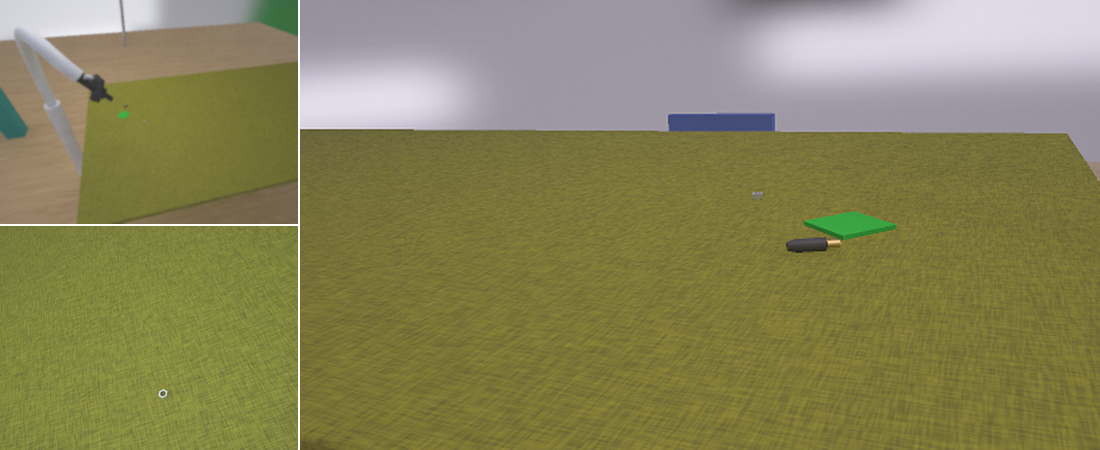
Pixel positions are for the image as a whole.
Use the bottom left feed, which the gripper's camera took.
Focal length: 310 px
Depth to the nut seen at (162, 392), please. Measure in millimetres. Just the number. 349
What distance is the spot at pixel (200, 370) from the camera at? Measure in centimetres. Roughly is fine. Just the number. 35
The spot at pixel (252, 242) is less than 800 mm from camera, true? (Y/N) Y
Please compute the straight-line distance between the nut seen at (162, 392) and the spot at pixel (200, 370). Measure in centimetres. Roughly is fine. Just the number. 5
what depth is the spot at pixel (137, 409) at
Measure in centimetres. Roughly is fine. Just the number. 35
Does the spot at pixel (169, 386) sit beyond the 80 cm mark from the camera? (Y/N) N
